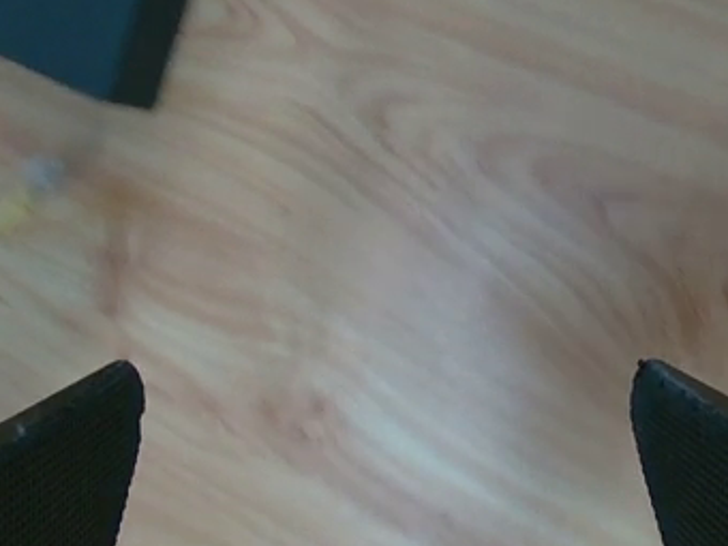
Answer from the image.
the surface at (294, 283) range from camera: 0.27 m
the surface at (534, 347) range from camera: 0.24 m
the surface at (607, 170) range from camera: 0.23 m
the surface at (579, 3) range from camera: 0.23 m
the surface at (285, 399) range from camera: 0.27 m
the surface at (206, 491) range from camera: 0.29 m
